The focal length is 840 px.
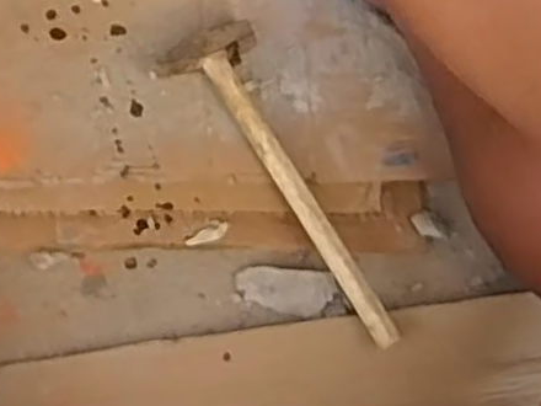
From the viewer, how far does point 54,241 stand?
72.3 cm

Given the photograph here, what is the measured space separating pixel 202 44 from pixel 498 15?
1.717ft

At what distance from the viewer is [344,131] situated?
0.77 metres

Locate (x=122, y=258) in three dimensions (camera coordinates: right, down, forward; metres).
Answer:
(-0.135, 0.051, 0.748)

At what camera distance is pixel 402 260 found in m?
0.75

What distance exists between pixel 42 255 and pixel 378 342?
302mm

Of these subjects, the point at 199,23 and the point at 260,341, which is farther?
the point at 199,23

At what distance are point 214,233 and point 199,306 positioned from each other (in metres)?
0.07

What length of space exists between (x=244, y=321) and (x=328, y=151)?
0.17 meters

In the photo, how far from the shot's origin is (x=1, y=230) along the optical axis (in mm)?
722

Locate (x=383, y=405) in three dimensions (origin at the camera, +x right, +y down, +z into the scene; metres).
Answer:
(0.092, 0.168, 0.689)

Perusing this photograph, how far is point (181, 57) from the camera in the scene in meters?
0.74

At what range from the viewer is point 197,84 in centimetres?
76.2

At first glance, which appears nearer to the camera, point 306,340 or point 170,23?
point 306,340

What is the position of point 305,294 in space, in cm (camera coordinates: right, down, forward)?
(2.9, 8.1, 72.9)

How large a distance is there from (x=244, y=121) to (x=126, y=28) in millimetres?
146

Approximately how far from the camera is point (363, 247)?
0.74m

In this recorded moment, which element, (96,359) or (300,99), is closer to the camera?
(96,359)

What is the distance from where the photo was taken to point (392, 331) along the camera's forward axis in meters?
0.69

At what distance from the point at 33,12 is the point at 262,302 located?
0.34 metres

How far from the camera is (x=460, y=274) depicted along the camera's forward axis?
754 millimetres
